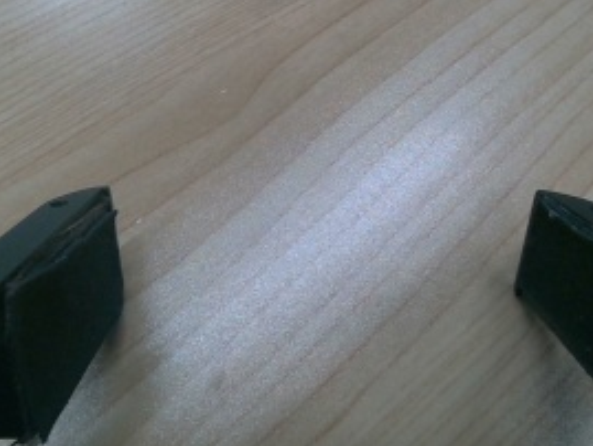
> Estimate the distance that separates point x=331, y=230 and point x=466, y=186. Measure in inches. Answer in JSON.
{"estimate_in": 1.4}
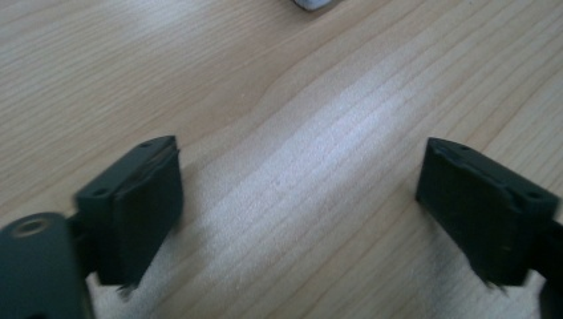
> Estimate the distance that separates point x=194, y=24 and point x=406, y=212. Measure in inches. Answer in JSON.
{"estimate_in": 4.8}
